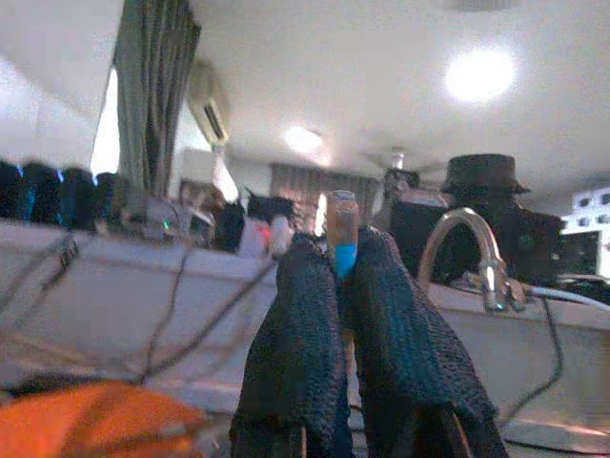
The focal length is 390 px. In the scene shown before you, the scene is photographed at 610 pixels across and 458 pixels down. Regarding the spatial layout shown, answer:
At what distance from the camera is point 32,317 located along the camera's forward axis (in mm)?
544

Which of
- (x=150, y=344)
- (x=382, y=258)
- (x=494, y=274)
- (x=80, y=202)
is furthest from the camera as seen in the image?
(x=80, y=202)

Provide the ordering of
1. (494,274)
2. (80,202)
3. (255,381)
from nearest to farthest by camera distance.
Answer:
(255,381), (494,274), (80,202)

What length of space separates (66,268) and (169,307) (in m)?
0.143

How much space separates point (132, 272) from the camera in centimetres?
55.8

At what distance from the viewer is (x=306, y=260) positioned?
0.266 ft

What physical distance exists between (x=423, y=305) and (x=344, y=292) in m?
0.019

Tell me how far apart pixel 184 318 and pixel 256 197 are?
0.224 meters

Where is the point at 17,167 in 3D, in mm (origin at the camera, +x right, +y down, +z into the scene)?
(-489, -104, 641)

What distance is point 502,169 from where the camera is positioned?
0.747 meters

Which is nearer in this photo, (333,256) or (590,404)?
(333,256)

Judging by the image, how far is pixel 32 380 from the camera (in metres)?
0.516

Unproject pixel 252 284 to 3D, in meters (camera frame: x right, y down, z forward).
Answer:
(-0.081, 0.081, 0.561)

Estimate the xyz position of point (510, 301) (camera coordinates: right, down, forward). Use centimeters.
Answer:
(19.3, 6.8, 36.3)

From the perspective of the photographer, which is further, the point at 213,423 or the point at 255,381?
the point at 213,423

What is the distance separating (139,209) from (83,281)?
0.665 feet

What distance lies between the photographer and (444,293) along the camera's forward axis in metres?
0.575

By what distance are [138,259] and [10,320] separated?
197mm

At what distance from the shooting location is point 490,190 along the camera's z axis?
0.735m

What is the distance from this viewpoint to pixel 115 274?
557 millimetres

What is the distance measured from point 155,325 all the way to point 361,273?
1.769 ft

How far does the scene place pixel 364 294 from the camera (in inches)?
2.96
